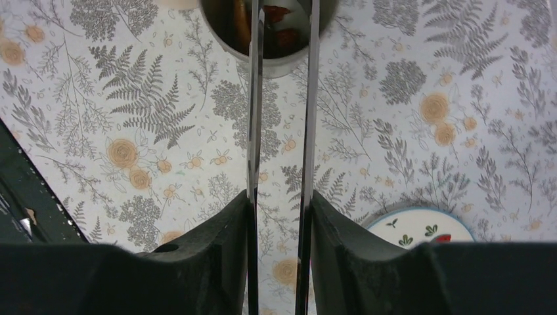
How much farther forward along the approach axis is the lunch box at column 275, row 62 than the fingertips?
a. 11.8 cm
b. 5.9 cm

a. 11.8 cm

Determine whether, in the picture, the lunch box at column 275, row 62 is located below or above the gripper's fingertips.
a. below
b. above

b. above

